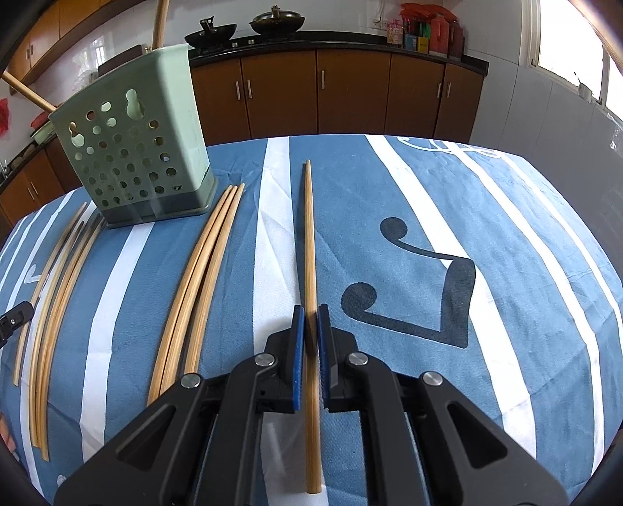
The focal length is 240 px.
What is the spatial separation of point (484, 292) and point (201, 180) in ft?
0.78

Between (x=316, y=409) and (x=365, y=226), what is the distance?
13.1cm

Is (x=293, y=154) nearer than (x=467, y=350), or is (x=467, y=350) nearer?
(x=467, y=350)

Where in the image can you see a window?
[576, 39]

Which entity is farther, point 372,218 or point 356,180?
point 356,180

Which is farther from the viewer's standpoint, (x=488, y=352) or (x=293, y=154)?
(x=293, y=154)

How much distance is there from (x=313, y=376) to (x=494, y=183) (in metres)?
0.31

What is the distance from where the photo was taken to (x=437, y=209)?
193 millimetres

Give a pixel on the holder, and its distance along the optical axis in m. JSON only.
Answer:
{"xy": [136, 168], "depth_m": 0.147}

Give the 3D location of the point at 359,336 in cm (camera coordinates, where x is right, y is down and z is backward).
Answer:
(2.6, 4.5, -12.2)

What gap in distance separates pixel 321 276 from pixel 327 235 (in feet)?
0.12

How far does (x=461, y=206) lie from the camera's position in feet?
0.65

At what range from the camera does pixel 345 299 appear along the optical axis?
0.453 feet

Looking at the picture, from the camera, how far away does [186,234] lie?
6.92 inches

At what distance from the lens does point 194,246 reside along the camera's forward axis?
16.7 cm

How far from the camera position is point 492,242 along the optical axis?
16.7 centimetres

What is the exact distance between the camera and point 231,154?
0.26m

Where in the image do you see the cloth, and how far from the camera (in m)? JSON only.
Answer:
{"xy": [505, 232], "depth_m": 0.176}

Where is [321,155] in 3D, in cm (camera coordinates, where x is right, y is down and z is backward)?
(1.1, -10.9, -25.4)

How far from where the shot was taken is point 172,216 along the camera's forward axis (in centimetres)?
18.8
